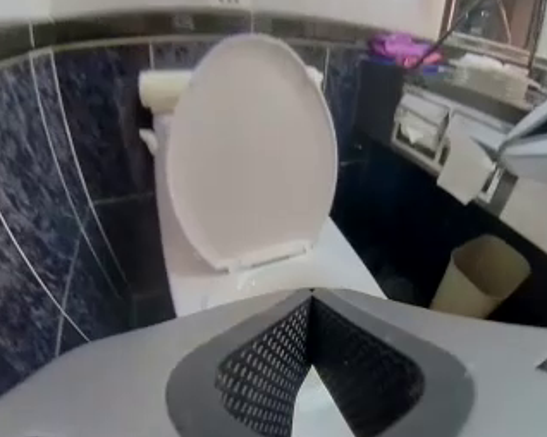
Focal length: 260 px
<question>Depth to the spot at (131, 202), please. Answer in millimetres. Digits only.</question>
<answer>719</answer>
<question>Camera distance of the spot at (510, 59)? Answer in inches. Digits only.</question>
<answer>22.5</answer>
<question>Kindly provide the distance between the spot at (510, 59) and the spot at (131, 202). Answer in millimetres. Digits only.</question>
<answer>1335</answer>
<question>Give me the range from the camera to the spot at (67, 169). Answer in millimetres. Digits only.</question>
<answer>538</answer>
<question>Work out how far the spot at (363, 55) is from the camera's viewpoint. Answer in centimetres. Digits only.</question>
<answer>64.4</answer>
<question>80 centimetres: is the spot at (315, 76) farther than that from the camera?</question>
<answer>no</answer>
